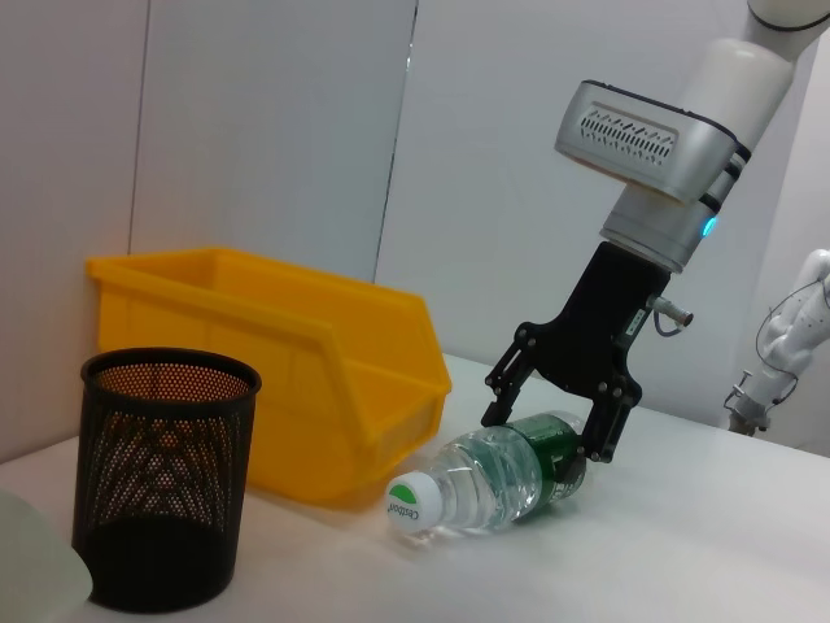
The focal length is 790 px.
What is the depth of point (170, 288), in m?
0.49
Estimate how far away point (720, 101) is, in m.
0.47
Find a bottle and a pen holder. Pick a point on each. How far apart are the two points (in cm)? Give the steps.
Bottle: at (486, 479), depth ≈ 46.3 cm
Pen holder: at (161, 479), depth ≈ 35.7 cm
Gap across the image ≈ 15.9 cm
Depth gap = 46.3 - 35.7 = 10.6 cm
Distance = sqrt(gap across the image^2 + depth gap^2) = sqrt(15.9^2 + 10.6^2) = 19.1 cm
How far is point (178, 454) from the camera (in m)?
0.35
